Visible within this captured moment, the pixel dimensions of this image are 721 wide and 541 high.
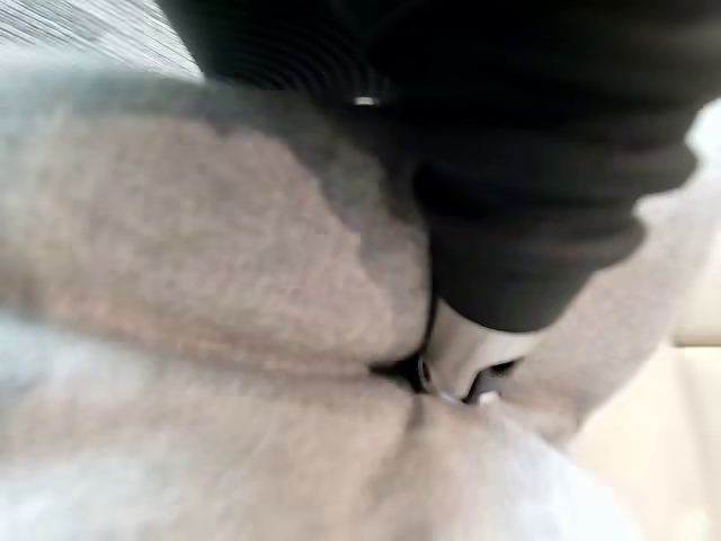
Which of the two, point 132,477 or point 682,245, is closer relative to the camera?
point 132,477

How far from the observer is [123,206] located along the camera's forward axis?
68mm

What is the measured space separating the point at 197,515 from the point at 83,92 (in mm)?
82

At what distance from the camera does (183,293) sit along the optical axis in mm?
70

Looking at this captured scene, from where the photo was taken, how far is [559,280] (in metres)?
0.069

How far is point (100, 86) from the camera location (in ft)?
0.211

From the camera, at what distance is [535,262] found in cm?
6.4

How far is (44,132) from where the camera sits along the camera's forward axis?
2.55 inches

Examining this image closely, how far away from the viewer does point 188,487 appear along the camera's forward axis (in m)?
0.065

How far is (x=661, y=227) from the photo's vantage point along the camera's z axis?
84 millimetres

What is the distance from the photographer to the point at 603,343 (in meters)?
0.094

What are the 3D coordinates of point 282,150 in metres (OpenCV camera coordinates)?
(-0.018, -0.026, 0.069)

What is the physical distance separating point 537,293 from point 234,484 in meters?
0.073

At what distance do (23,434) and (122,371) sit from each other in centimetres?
1.9

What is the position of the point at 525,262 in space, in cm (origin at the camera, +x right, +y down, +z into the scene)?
(3.0, -0.3, 6.4)

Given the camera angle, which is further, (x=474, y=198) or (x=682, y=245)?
(x=682, y=245)

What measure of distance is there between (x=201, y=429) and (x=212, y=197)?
0.157ft

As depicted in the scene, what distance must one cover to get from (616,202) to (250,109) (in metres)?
0.070

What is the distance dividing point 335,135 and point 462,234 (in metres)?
0.033

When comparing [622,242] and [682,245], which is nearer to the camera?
[622,242]

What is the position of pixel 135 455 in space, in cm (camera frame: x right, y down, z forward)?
(-4.5, 3.4, 6.6)
